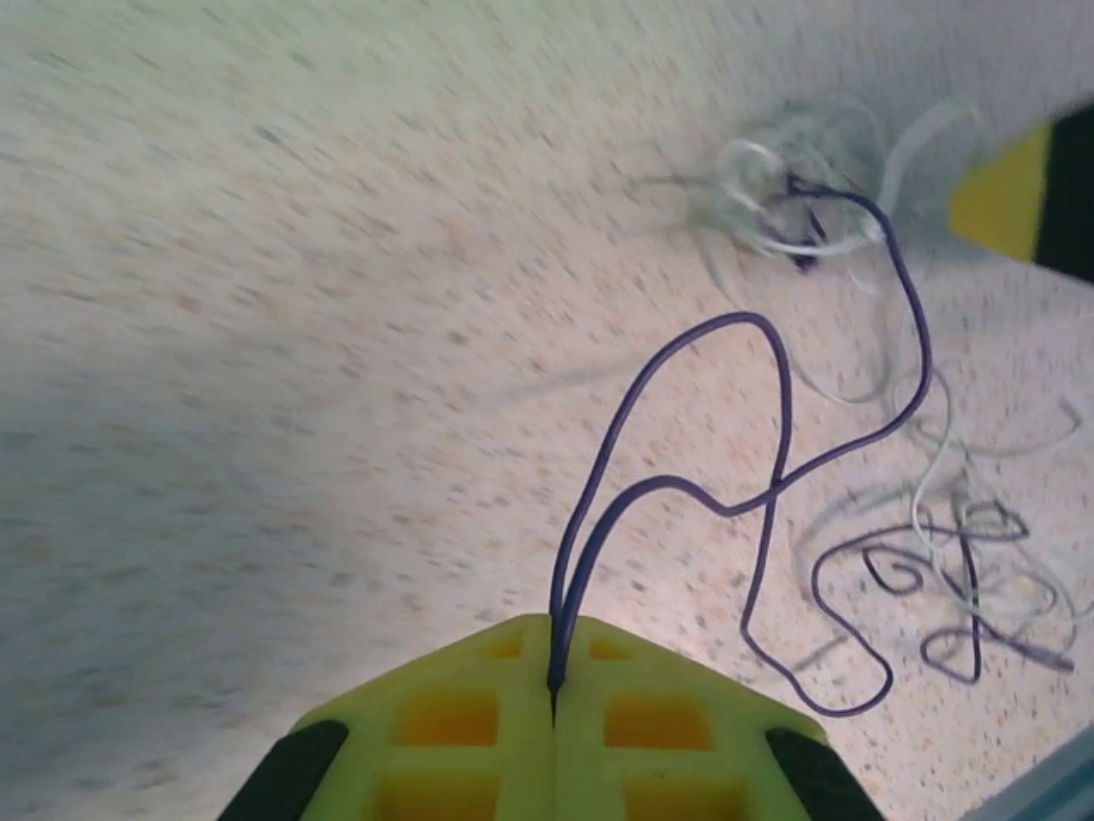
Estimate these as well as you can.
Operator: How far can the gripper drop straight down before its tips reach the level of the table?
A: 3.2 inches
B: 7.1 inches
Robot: A
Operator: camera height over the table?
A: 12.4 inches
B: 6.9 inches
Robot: B
